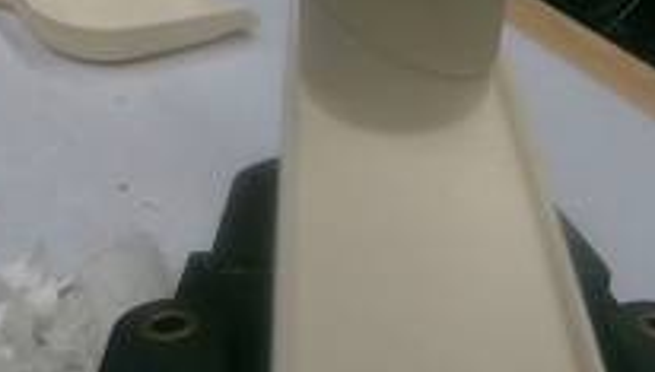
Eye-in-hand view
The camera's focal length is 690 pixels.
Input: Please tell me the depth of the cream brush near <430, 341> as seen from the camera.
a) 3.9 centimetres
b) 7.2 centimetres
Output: b) 7.2 centimetres
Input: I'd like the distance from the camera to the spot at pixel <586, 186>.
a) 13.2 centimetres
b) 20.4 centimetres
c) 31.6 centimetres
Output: c) 31.6 centimetres
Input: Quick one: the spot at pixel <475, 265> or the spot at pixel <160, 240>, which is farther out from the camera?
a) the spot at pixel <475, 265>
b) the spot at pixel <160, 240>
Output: b) the spot at pixel <160, 240>
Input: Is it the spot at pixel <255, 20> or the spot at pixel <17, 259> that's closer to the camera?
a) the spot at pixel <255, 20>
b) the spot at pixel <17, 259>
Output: b) the spot at pixel <17, 259>
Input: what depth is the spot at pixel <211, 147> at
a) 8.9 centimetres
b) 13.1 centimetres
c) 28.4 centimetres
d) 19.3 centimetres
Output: c) 28.4 centimetres
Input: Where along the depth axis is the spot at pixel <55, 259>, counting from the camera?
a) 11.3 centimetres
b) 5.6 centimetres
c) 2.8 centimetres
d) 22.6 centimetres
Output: d) 22.6 centimetres
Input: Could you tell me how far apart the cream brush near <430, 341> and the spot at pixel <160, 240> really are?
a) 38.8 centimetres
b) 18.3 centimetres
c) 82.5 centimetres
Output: b) 18.3 centimetres
